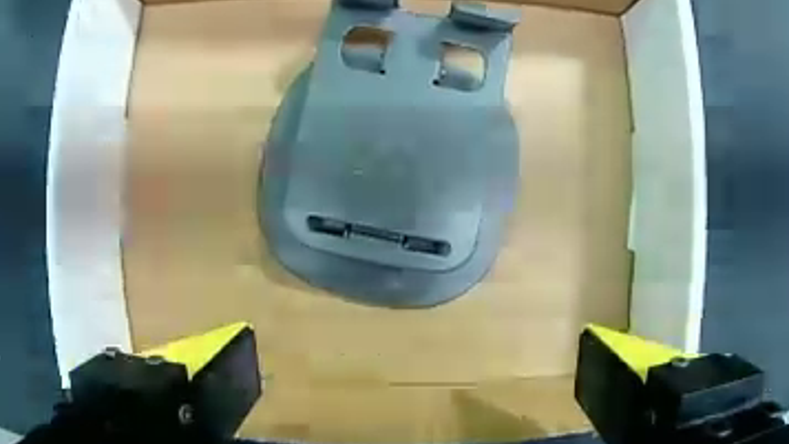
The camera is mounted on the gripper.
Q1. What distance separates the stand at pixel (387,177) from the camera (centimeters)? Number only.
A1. 13.3

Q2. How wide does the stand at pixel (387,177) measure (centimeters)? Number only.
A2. 7.8

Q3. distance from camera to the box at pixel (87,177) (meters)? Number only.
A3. 0.132

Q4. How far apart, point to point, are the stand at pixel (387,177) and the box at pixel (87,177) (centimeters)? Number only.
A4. 10.6

